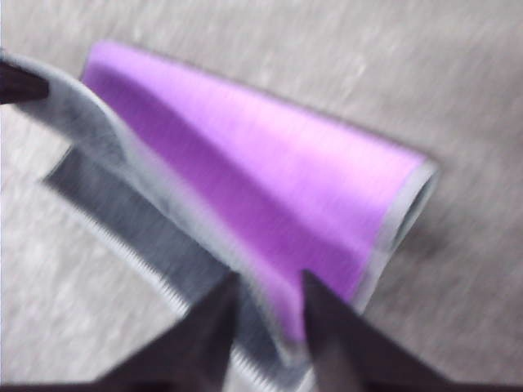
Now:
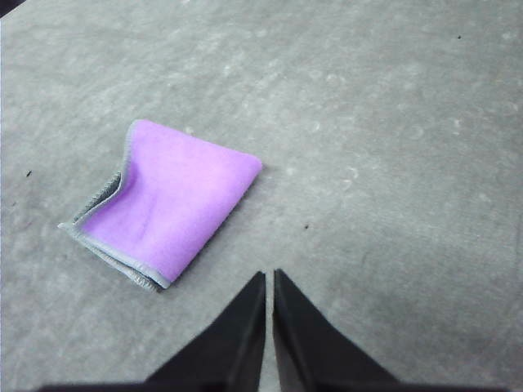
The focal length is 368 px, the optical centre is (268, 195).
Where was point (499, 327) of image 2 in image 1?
out of view
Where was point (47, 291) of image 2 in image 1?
[27, 265]
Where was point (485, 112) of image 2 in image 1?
out of view
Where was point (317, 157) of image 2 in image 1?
[303, 44]
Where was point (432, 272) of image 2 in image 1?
[485, 231]
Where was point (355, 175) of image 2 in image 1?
[362, 68]
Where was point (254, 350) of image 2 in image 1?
on the gripper
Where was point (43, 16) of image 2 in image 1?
out of view
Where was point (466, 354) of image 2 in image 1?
out of view
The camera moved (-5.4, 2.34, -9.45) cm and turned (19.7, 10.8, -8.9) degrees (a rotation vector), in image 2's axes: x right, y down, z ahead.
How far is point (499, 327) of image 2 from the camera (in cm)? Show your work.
Match in image 1: out of view, so can't triangulate
Estimated depth ≈ 20.3 cm
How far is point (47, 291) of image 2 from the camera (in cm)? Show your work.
Match in image 1: (27, 265)
Lens distortion: small
Without the rotation = (27, 265) rotated by (-19.7, -10.8, 8.9) degrees = (-155, 378)
Disparity in x = -155 - 47 = -202 px
Pixels from centre = -155 - 268 = -423 px
Depth = (focal length · move right - pixels from centre · move ahead) / disparity = (368 · (-5.4) - (-423) · (-9.45)) / (-202) = (-1987.2 - 3997.35) / (-202) = -5984.55 / (-202) = 29.6 cm
